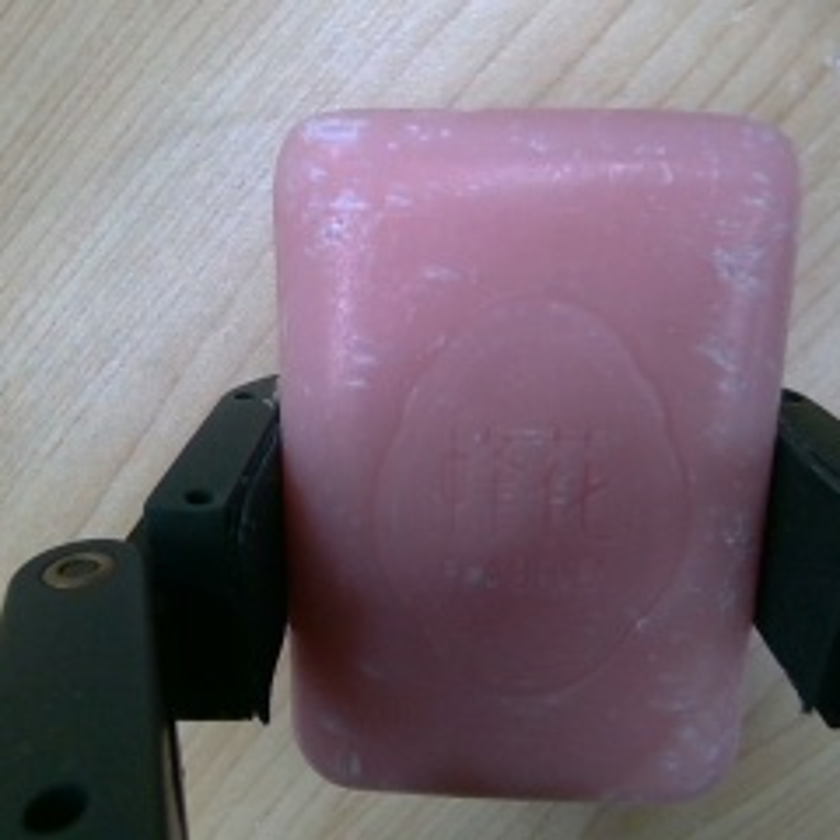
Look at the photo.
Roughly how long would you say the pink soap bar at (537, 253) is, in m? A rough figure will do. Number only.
0.07
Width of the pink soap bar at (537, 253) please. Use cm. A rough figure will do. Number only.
5
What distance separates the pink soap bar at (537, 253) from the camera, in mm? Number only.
70
